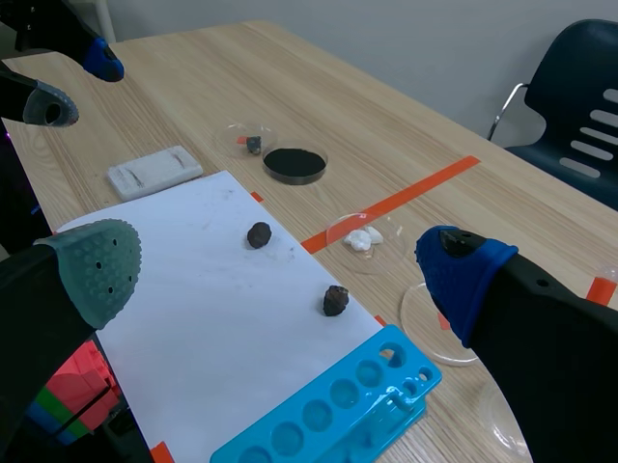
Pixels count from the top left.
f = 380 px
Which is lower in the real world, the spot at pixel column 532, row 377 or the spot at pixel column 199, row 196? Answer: the spot at pixel column 199, row 196
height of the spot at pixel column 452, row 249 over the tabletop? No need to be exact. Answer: 9 inches
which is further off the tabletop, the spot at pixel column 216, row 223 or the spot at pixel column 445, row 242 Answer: the spot at pixel column 445, row 242
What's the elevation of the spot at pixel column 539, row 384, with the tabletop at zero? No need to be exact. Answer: 10 inches
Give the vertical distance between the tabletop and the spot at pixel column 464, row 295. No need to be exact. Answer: 9 inches
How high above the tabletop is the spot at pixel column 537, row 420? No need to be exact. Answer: 9 inches
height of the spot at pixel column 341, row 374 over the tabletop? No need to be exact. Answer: 3 inches
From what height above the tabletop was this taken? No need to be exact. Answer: 12 inches
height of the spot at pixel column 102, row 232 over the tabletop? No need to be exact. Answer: 9 inches
